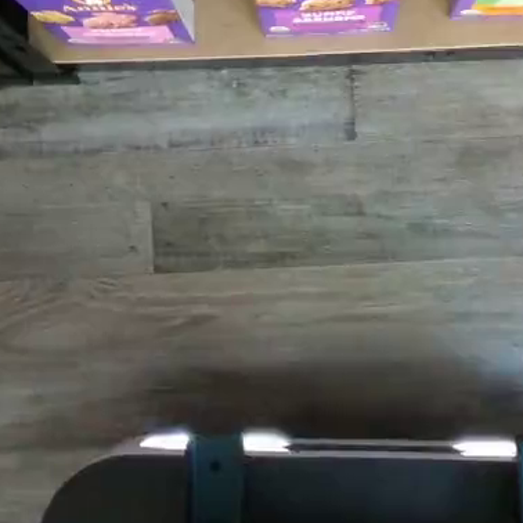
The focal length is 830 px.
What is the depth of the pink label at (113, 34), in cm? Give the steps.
Physical span ≈ 10.6 cm
Edges: (68, 35), (172, 34)
Span in pixels = √((172 - 68)² + (35 - 34)²) = 104 px
Distance = focal length × physical span / span in pixels = 830 × 10.6 / 104 = 84.6 cm
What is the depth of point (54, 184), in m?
0.976
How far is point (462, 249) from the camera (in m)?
0.944
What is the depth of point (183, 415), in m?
0.951
